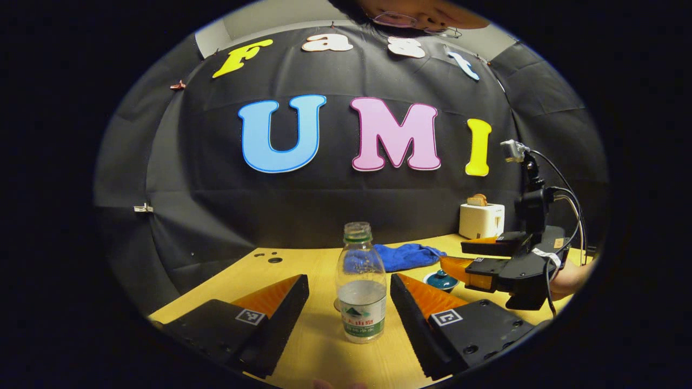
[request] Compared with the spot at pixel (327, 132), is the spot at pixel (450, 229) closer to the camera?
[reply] nope
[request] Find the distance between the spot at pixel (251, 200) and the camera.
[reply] roughly 564 millimeters
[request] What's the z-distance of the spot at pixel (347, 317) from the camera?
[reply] roughly 161 millimeters
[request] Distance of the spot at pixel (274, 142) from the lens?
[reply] roughly 520 millimeters
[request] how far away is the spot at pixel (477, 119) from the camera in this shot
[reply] roughly 577 millimeters
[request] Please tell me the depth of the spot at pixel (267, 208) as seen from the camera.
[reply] roughly 580 millimeters
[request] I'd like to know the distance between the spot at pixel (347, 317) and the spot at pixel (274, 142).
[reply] roughly 576 millimeters
